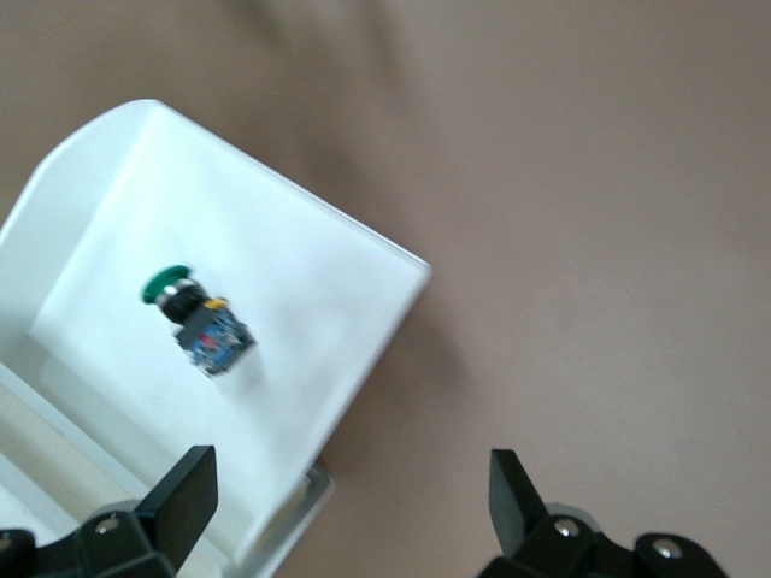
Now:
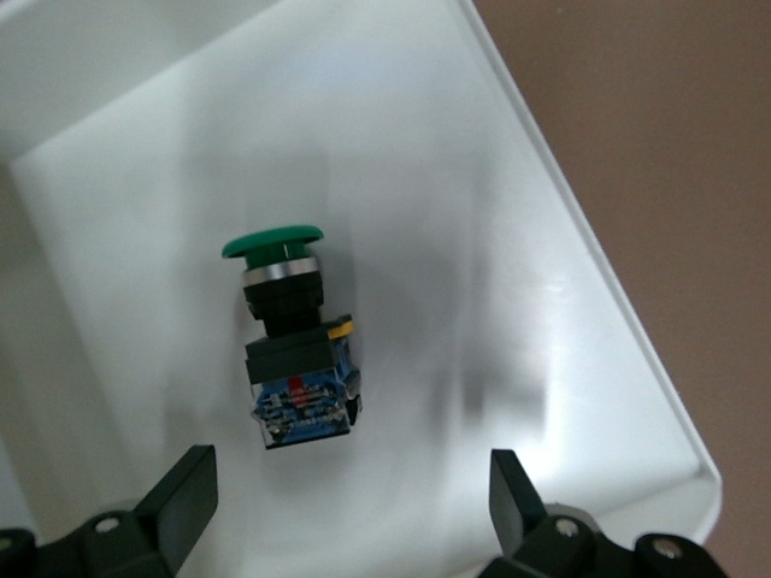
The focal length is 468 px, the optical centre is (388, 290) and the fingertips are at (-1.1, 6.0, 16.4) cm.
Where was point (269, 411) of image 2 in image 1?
[199, 358]
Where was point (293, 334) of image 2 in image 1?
[191, 315]
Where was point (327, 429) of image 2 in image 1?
[230, 352]
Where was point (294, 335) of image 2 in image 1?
[191, 316]
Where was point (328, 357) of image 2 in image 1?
[211, 316]
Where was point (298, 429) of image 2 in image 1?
[217, 359]
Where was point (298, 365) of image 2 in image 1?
[200, 328]
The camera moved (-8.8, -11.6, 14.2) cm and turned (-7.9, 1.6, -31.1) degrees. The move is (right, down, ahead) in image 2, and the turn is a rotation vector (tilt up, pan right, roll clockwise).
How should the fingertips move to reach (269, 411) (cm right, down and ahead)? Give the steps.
Same point in image 1: (199, 358)
Lens distortion: small
Without the rotation = (199, 358) rotated by (7.9, -1.6, 31.1) degrees = (192, 184)
Shift in y = 184 - 411 = -227 px
Pixels from centre = 184 - 290 = -106 px
Depth = (focal length × move down - pixels from centre × move ahead) / shift = (468 × (-11.6) - (-106) × 14.2) / (-227) = (-5428.8 - (-1505.2)) / (-227) = -3923.6 / (-227) = 17.3 cm
Right of the camera = (x - centre x) × depth / focal length = (269 - 388) × 17.3 / 468 = -4.4 cm
Down from the camera = (y - centre y) × depth / focal length = (411 - 290) × 17.3 / 468 = 4.5 cm
Offset = (right, down, depth) - fingertips = (-4.4, 4.5, 17.3) - (-1.1, 6.0, 16.4) = (-3.3, -1.5, 0.9) cm
Between the fingers? maybe
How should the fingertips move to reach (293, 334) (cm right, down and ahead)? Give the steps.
Same point in image 1: (191, 315)
Lens distortion: small
Without the rotation = (191, 315) rotated by (7.9, -1.6, 31.1) degrees = (206, 141)
Shift in y = 141 - 334 = -193 px
Pixels from centre = 141 - 290 = -149 px
Depth = (focal length × move down - pixels from centre × move ahead) / shift = (468 × (-11.6) - (-149) × 14.2) / (-193) = (-5428.8 - (-2115.8)) / (-193) = -3313 / (-193) = 17.2 cm
Right of the camera = (x - centre x) × depth / focal length = (293 - 388) × 17.2 / 468 = -3.5 cm
Down from the camera = (y - centre y) × depth / focal length = (334 - 290) × 17.2 / 468 = 1.6 cm
Offset = (right, down, depth) - fingertips = (-3.5, 1.6, 17.2) - (-1.1, 6.0, 16.4) = (-2.4, -4.4, 0.8) cm
Between the fingers? no
